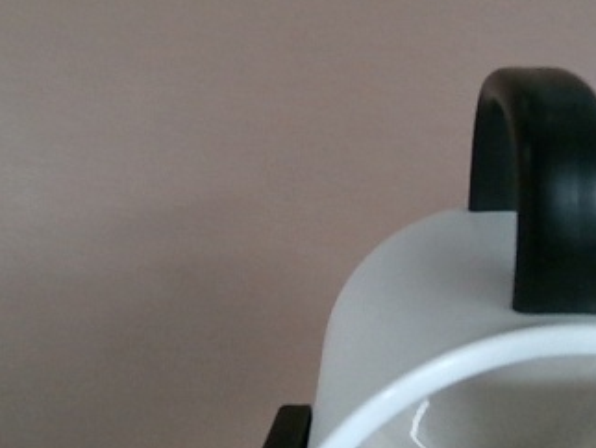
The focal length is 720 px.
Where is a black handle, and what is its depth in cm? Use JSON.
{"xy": [552, 186], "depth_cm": 11.0}
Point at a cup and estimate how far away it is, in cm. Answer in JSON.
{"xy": [593, 398], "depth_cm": 19.0}
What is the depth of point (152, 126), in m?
0.36
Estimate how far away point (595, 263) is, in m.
0.11
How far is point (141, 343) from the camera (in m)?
0.37
